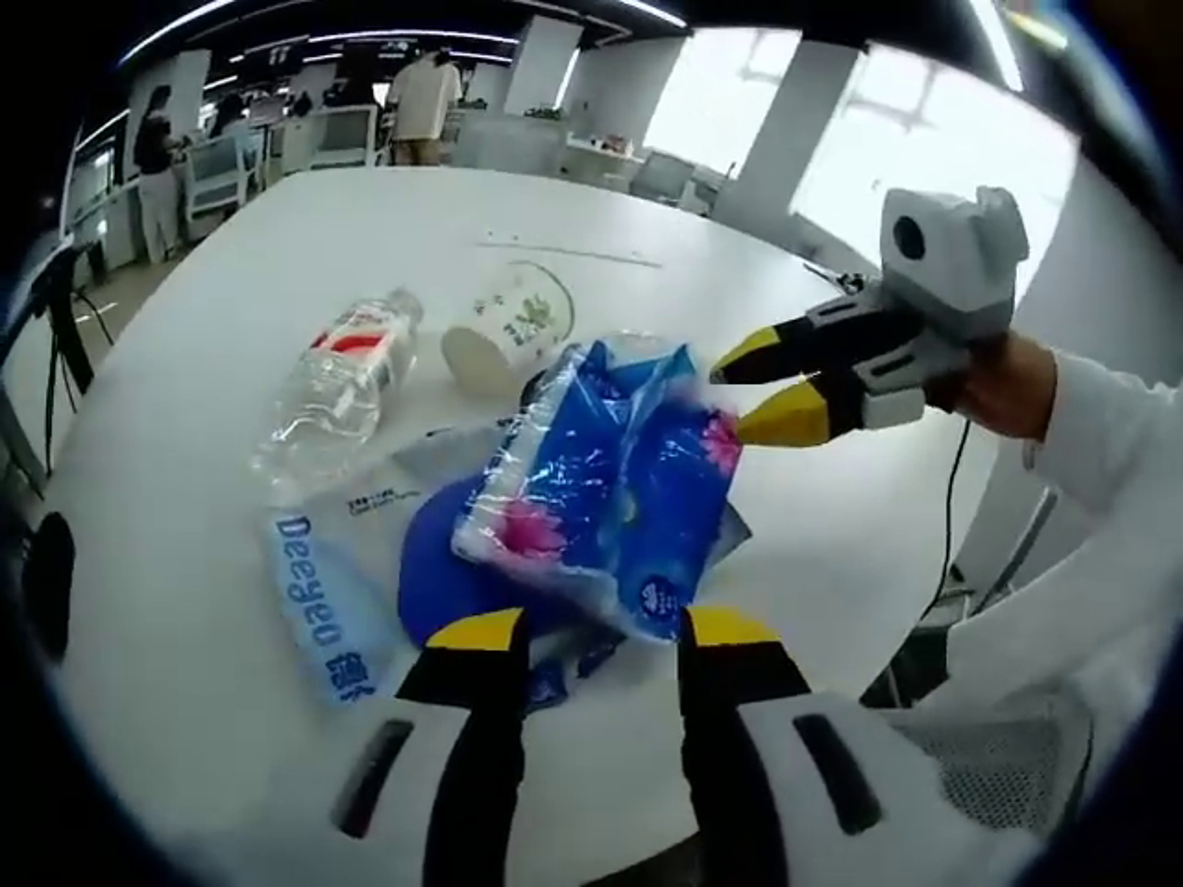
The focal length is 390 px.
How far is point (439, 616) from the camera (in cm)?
13.4
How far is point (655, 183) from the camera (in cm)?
259.5
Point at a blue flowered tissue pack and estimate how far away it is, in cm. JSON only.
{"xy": [597, 507], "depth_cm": 16.2}
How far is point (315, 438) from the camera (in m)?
0.15
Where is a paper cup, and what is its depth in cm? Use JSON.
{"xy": [524, 315], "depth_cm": 23.3}
